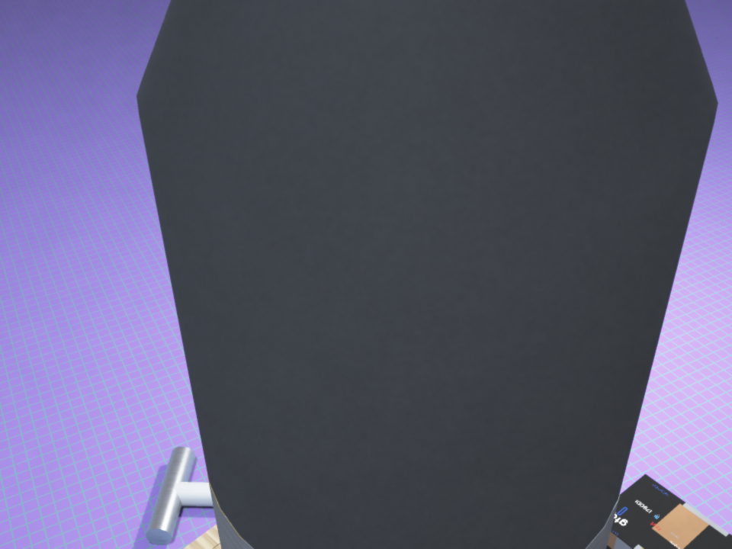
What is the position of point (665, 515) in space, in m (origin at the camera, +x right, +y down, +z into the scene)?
(0.297, 0.239, 0.786)

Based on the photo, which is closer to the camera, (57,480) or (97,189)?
(57,480)

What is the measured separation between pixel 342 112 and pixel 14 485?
913 mm

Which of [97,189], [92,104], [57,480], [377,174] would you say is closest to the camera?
[377,174]

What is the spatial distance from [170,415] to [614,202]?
92.6 cm

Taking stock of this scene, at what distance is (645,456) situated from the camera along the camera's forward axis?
0.898m

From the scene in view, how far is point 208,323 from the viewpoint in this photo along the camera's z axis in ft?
0.383

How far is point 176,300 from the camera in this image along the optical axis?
129 millimetres

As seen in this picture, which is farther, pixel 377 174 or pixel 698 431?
pixel 698 431

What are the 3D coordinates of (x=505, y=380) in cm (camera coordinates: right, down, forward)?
(1.8, 1.4, 10.5)

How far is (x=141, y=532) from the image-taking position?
32.42 inches

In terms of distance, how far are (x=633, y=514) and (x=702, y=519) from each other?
0.067m

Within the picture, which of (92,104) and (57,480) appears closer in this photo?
(57,480)

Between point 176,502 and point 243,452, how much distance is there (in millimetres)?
752

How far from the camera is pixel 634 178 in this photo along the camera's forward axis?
9.5 centimetres

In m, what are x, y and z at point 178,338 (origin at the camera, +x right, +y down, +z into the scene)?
(-0.257, 0.088, 1.082)

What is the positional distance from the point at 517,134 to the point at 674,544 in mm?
775

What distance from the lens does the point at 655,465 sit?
2.910 ft

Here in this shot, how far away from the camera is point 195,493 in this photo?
0.835m

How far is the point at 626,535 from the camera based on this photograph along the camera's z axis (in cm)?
76.7

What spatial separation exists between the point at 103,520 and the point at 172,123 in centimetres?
82.4

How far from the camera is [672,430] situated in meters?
0.930

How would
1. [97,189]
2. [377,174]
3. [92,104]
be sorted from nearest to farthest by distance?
[377,174], [97,189], [92,104]
